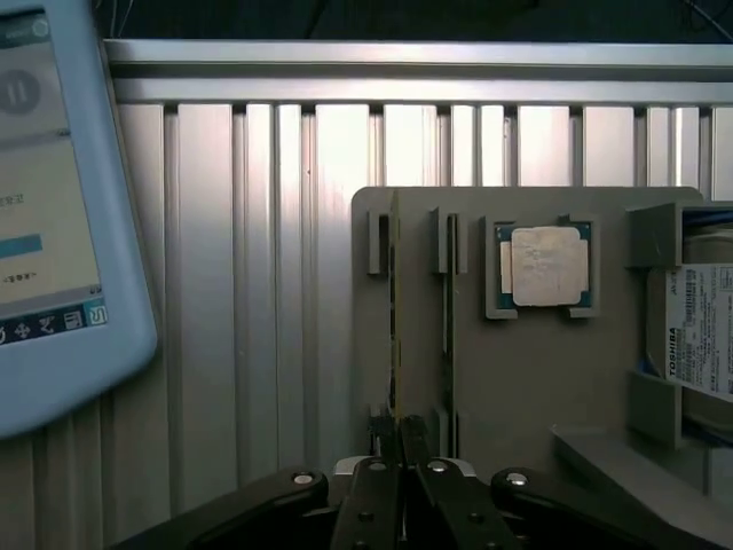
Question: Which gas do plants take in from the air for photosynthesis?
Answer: Carbon dioxide

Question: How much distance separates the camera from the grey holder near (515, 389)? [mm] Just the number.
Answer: 261

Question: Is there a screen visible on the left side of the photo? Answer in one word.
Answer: Yes

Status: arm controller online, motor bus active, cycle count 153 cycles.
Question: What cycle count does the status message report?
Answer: The status message reports a cycle count of 153 cycles.

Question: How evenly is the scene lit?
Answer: Unevenly, brightest near the top centre

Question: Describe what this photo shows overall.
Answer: A dark gripper reaches in from the bottom over a grey holder carrying computer parts, including a square processor chip and a Toshiba drive. The holder sits on a ribbed metal surface, and a light blue device with a screen is on the left.

